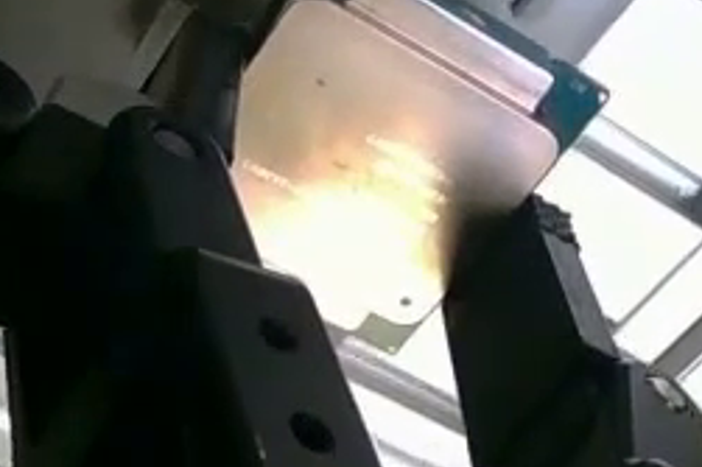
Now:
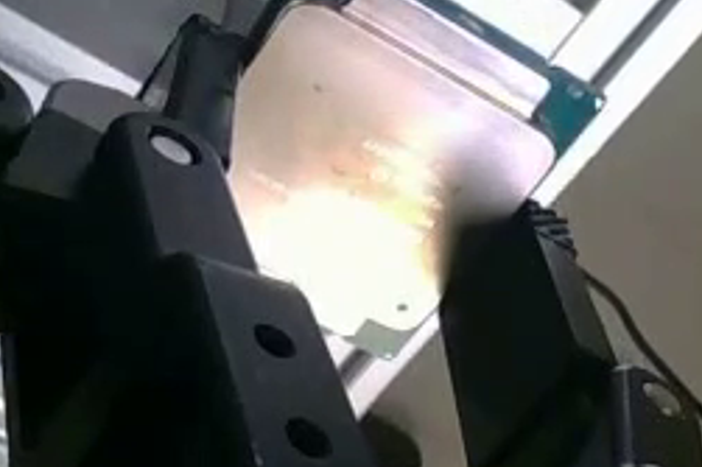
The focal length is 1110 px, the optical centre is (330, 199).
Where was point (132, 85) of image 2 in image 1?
hidden
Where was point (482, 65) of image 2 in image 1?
moved
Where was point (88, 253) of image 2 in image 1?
on the gripper
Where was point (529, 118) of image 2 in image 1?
moved
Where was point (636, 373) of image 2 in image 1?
on the gripper
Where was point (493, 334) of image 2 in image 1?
on the gripper
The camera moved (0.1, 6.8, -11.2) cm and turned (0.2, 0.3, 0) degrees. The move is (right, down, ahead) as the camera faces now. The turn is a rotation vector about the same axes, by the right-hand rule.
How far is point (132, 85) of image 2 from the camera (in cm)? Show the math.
In image 1: hidden, so can't triangulate
Estimated depth ≈ 36.5 cm
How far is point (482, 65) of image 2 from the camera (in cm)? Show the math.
In image 1: it moved, so can't triangulate
Estimated depth ≈ 13.7 cm
